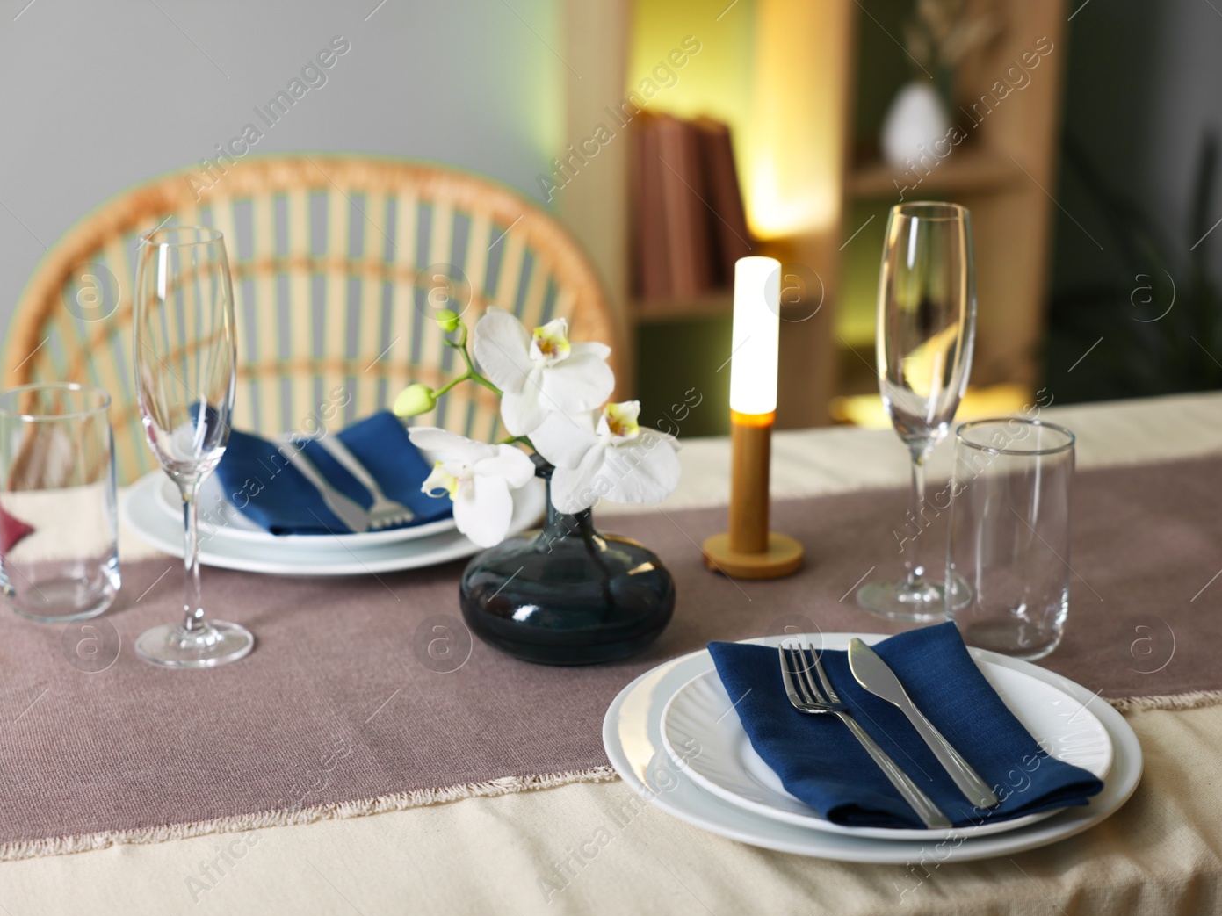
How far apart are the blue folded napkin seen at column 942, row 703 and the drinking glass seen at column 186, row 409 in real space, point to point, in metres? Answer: Around 0.441 metres.
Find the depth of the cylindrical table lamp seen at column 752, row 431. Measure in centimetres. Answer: Around 123.6 centimetres.
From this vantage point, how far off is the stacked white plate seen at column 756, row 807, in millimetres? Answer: Around 914 millimetres.
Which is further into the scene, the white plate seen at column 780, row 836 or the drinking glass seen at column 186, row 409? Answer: The drinking glass.
